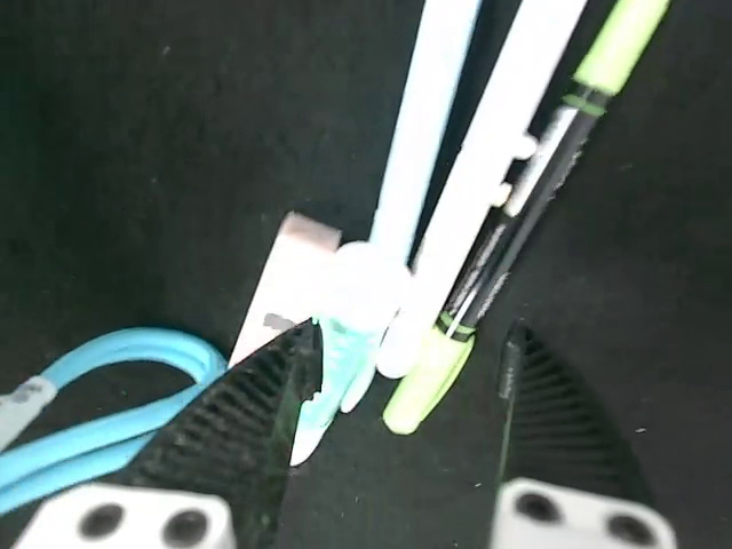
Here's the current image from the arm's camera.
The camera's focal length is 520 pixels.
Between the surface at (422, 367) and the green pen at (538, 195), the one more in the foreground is the green pen at (538, 195).
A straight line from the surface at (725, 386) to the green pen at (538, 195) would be 3.8 inches long.
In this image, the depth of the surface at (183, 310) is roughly 6.4 inches.
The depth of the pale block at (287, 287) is 5.7 inches.
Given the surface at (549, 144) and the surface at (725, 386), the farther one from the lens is the surface at (725, 386).
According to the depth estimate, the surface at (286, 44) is 4.9 inches from the camera.
